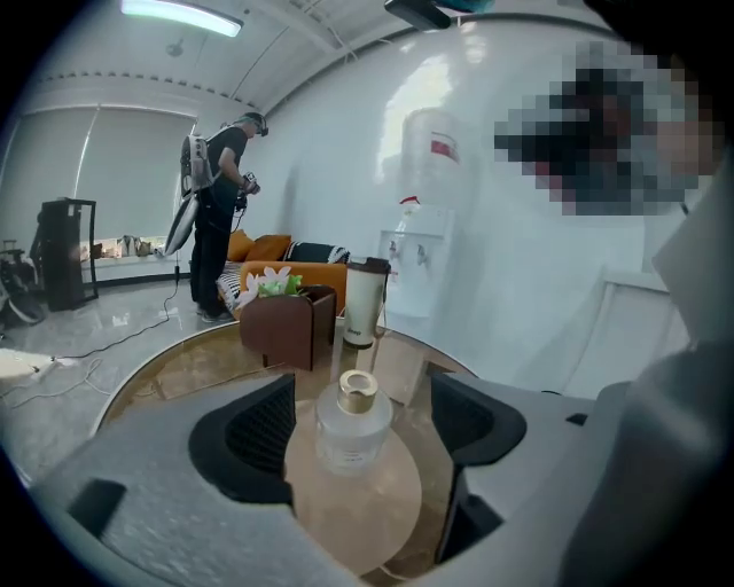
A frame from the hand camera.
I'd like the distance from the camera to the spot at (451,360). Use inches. I'd say 13.9 inches.
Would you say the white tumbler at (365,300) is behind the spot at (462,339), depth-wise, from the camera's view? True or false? false
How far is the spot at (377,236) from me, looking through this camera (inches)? Depth: 26.8 inches.
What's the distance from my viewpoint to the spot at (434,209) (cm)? Maybe 54.7 centimeters.
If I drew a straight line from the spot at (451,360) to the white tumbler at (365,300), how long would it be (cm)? About 23.9 centimeters apart.
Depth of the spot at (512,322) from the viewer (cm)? 68.5 centimeters, roughly.
